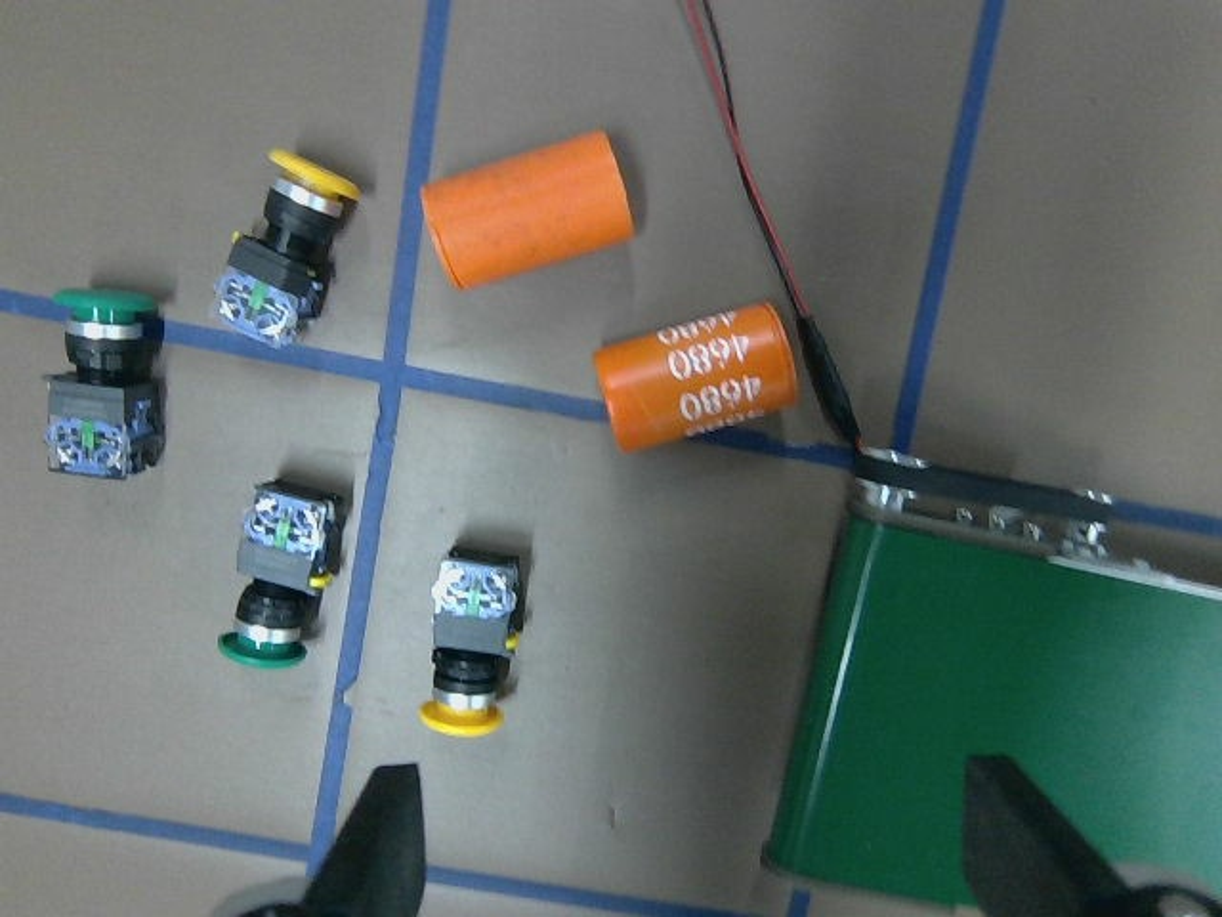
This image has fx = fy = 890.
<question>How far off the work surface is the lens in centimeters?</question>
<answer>Approx. 41 cm.</answer>
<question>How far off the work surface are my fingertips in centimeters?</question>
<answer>Approx. 26 cm.</answer>
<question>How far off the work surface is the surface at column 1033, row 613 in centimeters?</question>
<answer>Approx. 7 cm.</answer>
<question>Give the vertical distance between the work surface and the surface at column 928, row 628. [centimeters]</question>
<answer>Approx. 7 cm.</answer>
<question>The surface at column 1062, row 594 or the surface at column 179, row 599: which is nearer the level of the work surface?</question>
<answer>The surface at column 179, row 599.</answer>
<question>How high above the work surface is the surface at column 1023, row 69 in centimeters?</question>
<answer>Approx. 0 cm.</answer>
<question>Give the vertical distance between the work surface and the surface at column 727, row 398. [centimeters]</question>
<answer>Approx. 4 cm.</answer>
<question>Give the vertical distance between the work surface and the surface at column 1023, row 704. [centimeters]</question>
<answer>Approx. 7 cm.</answer>
